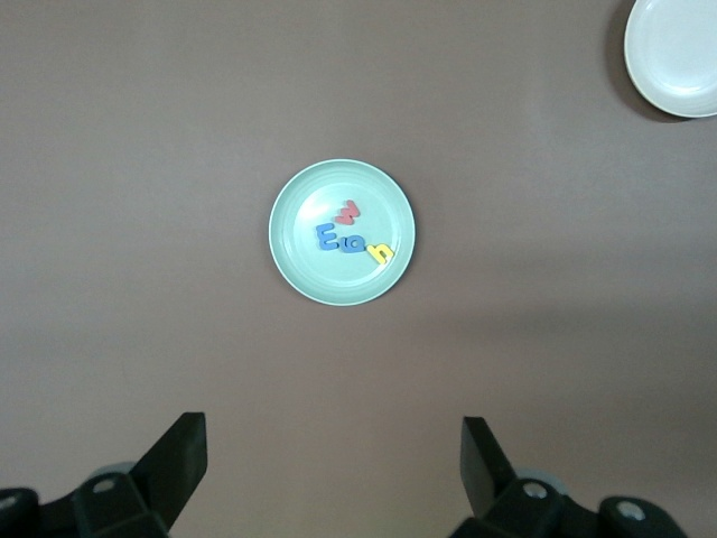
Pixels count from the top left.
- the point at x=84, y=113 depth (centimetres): 60.2
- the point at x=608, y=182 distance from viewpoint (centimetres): 60.0
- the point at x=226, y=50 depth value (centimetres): 58.8
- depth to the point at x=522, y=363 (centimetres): 63.6
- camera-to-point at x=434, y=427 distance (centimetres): 65.2
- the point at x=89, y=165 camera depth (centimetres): 61.1
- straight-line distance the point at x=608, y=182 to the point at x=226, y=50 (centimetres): 55.7
